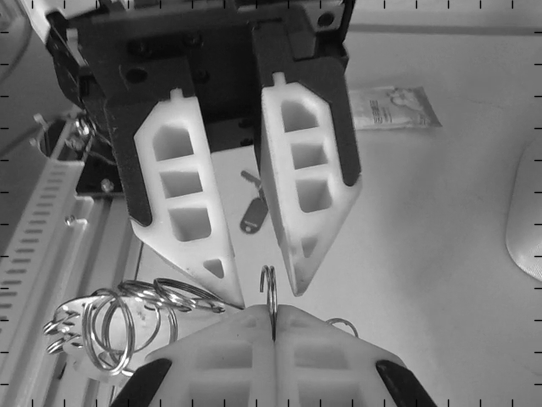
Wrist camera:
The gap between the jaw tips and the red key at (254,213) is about 0.26 metres.
